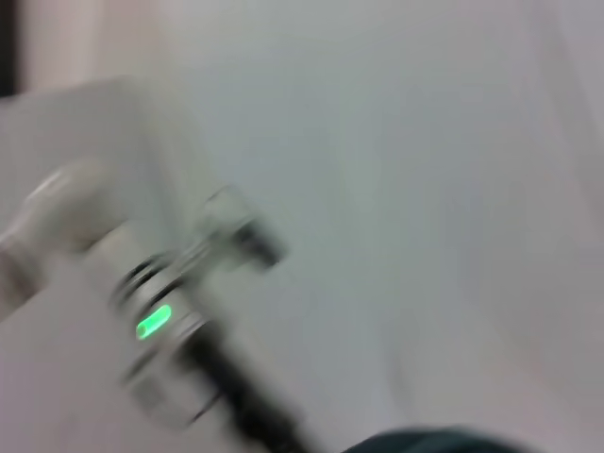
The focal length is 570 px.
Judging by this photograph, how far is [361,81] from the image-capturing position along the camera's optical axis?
678mm

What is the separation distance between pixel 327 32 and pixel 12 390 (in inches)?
36.60

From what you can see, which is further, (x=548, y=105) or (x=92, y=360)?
(x=92, y=360)

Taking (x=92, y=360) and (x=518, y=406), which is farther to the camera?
(x=92, y=360)

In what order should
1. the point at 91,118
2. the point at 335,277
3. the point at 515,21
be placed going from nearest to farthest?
the point at 515,21 < the point at 335,277 < the point at 91,118

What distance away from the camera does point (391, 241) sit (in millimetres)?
723

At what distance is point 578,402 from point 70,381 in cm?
97.6

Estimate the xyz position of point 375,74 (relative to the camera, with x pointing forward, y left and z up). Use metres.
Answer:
(0.652, -0.076, 0.175)

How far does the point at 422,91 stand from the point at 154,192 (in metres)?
0.902

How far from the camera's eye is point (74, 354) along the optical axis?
3.861 feet

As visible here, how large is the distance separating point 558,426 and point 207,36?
81.0 centimetres

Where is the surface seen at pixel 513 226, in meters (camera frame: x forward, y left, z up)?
(0.543, -0.194, 0.001)

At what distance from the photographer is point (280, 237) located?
0.989 metres

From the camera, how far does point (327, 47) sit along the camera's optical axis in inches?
28.19

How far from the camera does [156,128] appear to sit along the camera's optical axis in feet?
4.519

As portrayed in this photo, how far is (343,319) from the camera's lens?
2.911 ft

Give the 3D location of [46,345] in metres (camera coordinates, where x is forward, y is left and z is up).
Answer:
(1.167, 0.529, -0.238)

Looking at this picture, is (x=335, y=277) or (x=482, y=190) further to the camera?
(x=335, y=277)

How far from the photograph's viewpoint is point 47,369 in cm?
115.9

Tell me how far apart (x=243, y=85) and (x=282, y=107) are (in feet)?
0.397

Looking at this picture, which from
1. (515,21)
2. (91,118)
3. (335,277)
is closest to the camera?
(515,21)

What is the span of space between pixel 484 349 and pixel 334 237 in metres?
0.291

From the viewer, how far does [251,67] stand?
90.8 centimetres
